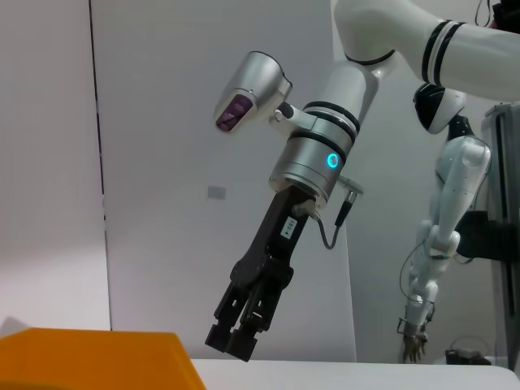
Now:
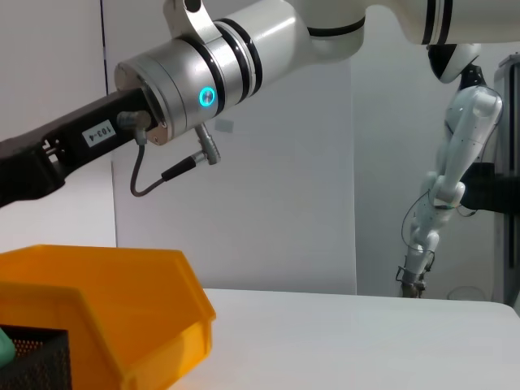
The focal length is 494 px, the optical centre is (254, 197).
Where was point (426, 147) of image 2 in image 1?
[418, 195]
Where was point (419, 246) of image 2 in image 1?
[418, 297]
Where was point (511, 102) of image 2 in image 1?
[499, 151]
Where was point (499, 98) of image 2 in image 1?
[487, 148]
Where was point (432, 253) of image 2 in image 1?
[432, 303]
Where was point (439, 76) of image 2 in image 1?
[427, 128]
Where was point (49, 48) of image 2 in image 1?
[44, 125]
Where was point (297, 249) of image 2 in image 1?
[295, 314]
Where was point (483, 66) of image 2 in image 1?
[469, 116]
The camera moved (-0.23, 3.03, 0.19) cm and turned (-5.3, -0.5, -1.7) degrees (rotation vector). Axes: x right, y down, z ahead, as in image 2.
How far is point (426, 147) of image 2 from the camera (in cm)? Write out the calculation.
Match in image 1: (418, 195)
Lens distortion: small
Corrected for the turn = (418, 195) rotated by (5.3, 0.5, 1.7) degrees = (424, 154)
Shift in y = 154 - 147 = 7 px, too small to triangulate
Depth ≈ 233.1 cm
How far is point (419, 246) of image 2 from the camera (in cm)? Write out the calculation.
Match in image 1: (418, 297)
Lens distortion: small
Corrected for the turn = (418, 297) rotated by (5.3, 0.5, 1.7) degrees = (418, 255)
Shift in y = 255 - 246 = 9 px, too small to triangulate
Depth ≈ 176.6 cm
